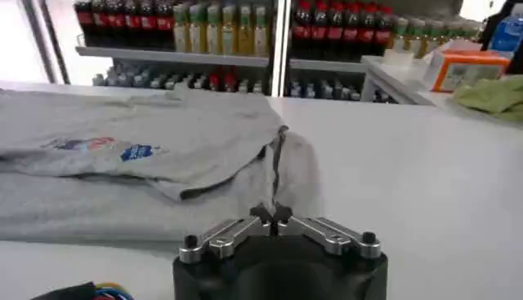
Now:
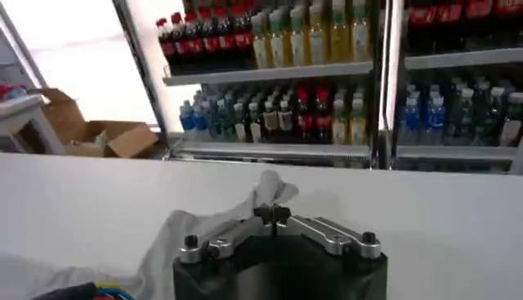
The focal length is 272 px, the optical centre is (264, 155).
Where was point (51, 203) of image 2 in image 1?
[25, 102]
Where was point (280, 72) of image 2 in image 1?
[196, 57]
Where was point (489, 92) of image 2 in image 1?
[341, 90]
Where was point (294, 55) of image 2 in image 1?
[209, 45]
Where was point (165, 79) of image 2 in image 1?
[78, 48]
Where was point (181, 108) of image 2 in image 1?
[93, 79]
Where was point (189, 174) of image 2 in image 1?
[142, 93]
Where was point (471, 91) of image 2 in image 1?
[331, 89]
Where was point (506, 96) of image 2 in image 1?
[349, 95]
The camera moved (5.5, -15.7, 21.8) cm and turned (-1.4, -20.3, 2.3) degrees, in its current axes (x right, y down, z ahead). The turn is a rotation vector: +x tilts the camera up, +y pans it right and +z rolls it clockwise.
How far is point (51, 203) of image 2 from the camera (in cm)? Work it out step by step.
In image 1: (25, 102)
Lens distortion: small
Corrected for the turn = (25, 102) rotated by (1.4, 20.3, -2.3) degrees = (157, 112)
Disparity in x = 157 - 51 = 106 px
Pixels from centre = 157 - 264 = -107 px
Depth = (focal length * move right - pixels from centre * move ahead) / disparity = (272 * 5.5 - (-107) * 21.8) / 106 = (1496 - (-2332.6)) / 106 = 3828.6 / 106 = 36.1 cm
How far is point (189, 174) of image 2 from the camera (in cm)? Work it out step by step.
In image 1: (142, 93)
Lens distortion: small
Corrected for the turn = (142, 93) rotated by (1.4, 20.3, -2.3) degrees = (243, 94)
Disparity in y = 94 - 174 = -80 px
Pixels from centre = 94 - 155 = -61 px
Depth = (focal length * move down - pixels from centre * move ahead) / disparity = (272 * (-15.7) - (-61) * 21.8) / (-80) = (-4270.4 - (-1329.8)) / (-80) = -2940.6 / (-80) = 36.8 cm
